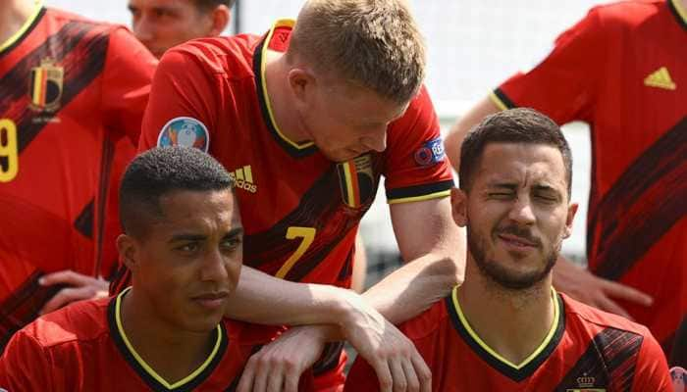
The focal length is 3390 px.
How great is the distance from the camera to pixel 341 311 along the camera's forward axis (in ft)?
28.1

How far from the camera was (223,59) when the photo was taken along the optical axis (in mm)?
8914

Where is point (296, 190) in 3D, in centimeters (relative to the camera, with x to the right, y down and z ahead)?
(-12, -1, 896)

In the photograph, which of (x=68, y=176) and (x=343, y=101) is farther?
(x=68, y=176)

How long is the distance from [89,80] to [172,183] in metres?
1.81

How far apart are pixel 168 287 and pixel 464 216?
1.00 meters

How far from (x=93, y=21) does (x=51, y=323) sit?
2.07 meters

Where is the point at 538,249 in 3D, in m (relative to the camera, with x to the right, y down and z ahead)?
(0.50, 0.14, 8.64)

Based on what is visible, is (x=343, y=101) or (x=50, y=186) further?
(x=50, y=186)

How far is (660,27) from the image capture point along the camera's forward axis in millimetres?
10437

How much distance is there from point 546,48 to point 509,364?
9135 mm

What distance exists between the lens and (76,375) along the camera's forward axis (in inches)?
328

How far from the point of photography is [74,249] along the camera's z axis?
10.2 metres

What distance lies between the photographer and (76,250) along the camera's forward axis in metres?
10.2

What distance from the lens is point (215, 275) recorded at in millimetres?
8203

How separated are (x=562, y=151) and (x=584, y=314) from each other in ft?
1.44

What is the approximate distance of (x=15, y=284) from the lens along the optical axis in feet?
32.8

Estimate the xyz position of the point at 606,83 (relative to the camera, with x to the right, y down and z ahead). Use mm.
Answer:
(807, -346, 10430)

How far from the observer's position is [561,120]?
10.5m

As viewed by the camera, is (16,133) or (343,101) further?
(16,133)

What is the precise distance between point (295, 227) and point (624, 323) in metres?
0.91
